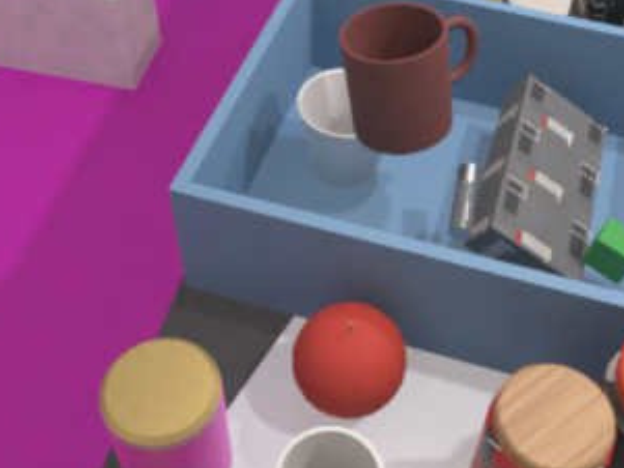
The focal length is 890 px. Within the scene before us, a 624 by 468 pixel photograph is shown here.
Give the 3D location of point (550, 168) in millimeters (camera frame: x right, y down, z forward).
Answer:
(202, -55, 743)

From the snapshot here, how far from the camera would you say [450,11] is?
800mm

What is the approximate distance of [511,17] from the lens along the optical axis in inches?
30.84

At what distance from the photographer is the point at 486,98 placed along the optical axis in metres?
0.864

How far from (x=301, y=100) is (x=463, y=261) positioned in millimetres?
237

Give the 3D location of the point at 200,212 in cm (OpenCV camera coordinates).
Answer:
(-8.1, -1.6, 65.7)

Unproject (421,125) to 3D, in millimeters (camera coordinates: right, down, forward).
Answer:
(86, -85, 693)

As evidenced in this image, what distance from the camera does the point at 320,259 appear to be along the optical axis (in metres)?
0.654

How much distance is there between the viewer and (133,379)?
56.5cm

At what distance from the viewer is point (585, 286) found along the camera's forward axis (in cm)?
59.4

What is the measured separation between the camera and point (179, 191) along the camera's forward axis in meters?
0.647

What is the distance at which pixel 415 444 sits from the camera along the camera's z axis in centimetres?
65.5

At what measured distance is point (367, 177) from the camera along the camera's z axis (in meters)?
0.803

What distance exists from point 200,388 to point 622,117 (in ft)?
1.622
